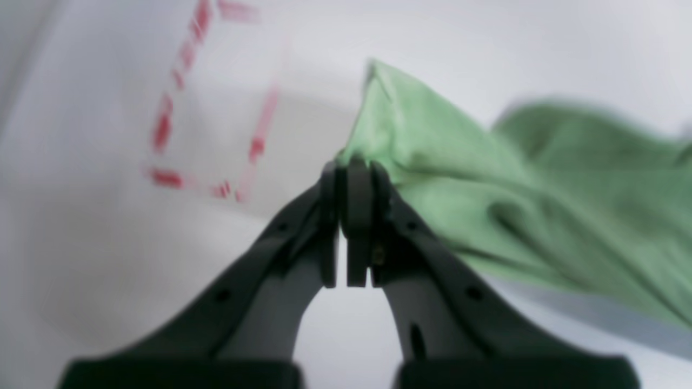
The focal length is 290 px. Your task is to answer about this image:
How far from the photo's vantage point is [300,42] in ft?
0.767

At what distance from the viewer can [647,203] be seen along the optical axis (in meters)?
0.171

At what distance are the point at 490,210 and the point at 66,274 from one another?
10.50 inches

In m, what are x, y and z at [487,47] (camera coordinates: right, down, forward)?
(0.105, -0.116, 0.226)

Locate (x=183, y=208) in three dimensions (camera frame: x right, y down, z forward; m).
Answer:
(-0.112, 0.007, 0.194)

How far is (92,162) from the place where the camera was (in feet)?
0.680

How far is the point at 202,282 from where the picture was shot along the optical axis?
0.179m

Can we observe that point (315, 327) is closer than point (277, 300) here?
No

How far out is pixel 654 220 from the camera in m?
0.168

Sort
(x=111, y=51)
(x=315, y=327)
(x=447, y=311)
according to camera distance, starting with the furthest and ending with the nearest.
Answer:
(x=111, y=51)
(x=315, y=327)
(x=447, y=311)

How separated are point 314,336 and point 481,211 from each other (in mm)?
119

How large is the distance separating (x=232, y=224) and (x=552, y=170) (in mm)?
204

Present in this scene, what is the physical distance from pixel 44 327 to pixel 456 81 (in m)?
0.316

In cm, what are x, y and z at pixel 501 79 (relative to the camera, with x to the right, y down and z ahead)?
(10.9, -8.7, 21.4)

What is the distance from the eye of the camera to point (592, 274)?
161 mm

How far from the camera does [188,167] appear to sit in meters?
0.203

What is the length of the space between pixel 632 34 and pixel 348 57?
22.1 cm

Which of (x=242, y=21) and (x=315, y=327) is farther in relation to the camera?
(x=242, y=21)

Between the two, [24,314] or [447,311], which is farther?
[24,314]

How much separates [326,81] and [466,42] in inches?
4.48

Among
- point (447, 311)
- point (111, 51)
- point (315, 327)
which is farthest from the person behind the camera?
point (111, 51)

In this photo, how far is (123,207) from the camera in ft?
0.645

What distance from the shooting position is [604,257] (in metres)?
0.161
